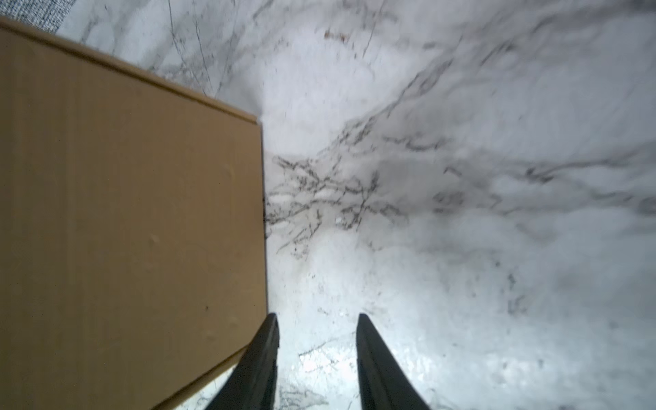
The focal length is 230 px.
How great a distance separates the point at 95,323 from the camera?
8.6cm

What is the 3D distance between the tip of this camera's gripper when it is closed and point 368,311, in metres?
0.053

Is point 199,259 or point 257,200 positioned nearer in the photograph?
point 199,259

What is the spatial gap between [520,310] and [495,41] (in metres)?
0.121

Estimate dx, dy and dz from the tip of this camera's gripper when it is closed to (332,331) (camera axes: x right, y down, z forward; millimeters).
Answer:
(7, 30, 53)

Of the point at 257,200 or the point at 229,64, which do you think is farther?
the point at 229,64

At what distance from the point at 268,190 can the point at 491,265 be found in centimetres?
14.3

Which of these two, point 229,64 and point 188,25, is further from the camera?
point 188,25

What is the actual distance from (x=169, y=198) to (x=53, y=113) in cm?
4.7

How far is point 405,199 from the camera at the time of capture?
13.0cm

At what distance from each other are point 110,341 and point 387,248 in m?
0.132

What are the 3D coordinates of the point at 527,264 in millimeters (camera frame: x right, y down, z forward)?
(95, 28, 105)

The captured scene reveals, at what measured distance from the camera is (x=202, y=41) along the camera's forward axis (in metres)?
0.216

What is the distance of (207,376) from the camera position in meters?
0.126

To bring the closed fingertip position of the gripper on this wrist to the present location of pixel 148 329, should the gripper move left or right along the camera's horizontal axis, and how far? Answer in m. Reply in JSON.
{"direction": "left", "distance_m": 0.077}

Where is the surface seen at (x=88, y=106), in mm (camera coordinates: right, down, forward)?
(-90, -34, 89)

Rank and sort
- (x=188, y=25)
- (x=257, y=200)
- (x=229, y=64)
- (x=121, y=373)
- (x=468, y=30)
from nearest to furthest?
(x=121, y=373) → (x=468, y=30) → (x=257, y=200) → (x=229, y=64) → (x=188, y=25)

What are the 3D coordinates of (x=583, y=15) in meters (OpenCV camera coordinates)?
(0.114, -0.073, 0.099)

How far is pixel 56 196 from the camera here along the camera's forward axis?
0.080 m

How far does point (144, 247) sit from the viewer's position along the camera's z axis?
0.337 ft

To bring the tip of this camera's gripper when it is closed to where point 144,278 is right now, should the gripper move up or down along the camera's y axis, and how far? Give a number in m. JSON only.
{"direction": "up", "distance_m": 0.017}

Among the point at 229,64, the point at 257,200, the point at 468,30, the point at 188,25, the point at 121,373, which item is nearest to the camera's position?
the point at 121,373

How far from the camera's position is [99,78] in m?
0.093

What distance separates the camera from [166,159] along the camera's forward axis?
0.368 ft

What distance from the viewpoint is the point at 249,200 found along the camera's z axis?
159mm

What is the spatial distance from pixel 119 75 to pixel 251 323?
14.6 cm

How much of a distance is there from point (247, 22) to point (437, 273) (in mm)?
223
